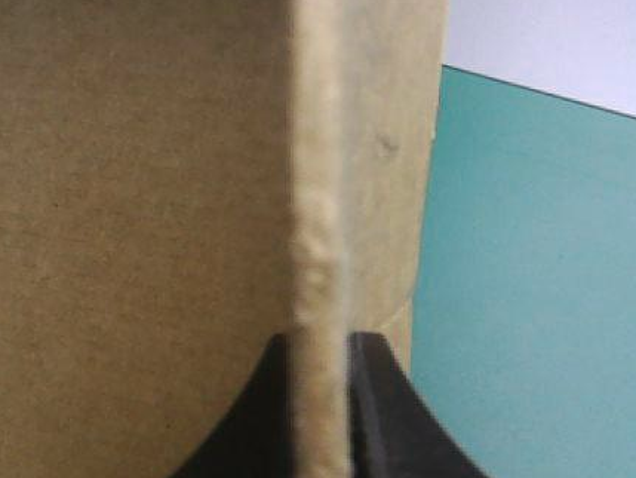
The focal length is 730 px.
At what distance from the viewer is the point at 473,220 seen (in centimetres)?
45.5

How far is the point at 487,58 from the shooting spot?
0.506 m

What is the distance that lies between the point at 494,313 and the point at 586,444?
82 mm

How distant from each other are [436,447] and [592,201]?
397mm

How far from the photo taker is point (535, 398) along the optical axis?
40.5 cm

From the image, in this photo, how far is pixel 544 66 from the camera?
0.496 metres

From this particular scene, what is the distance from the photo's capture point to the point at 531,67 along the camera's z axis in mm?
498

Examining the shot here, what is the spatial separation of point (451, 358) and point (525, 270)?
7.0 cm

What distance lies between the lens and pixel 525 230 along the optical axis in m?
0.447

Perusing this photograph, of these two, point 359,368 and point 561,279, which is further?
point 561,279

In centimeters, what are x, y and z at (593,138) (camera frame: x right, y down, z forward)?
(17.6, -6.4, 46.8)

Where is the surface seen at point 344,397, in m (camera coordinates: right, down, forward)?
(0.004, 0.022, 0.104)

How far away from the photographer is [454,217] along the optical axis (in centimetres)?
45.8

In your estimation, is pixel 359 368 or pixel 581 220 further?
pixel 581 220

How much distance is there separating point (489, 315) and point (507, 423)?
0.199 ft

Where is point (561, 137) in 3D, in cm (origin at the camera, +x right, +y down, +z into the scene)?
(15.7, -6.6, 47.2)

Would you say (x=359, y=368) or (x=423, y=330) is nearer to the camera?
(x=359, y=368)

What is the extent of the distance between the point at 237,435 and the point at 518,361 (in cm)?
35.1

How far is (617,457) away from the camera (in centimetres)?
38.7

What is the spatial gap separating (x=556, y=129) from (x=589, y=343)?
143 millimetres

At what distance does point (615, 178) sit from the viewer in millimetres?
454
